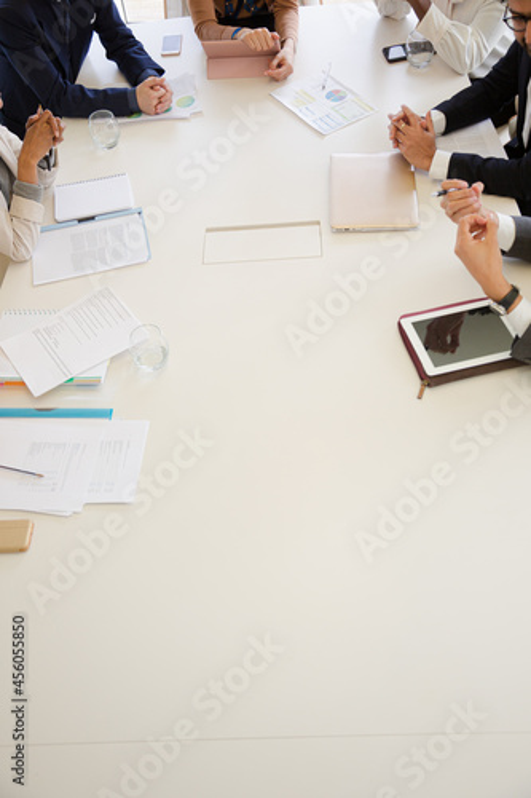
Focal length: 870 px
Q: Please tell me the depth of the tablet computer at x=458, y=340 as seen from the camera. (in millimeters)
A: I'd estimate 1963 millimeters.
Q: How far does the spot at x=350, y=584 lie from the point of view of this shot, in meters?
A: Approximately 1.716 meters.
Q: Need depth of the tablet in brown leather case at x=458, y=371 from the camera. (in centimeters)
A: I'd say 192.0 centimeters.
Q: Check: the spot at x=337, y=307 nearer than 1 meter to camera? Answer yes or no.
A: No.
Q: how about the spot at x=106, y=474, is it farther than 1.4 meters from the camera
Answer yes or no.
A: Yes.
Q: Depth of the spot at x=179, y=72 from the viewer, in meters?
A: It's 2.710 meters away.
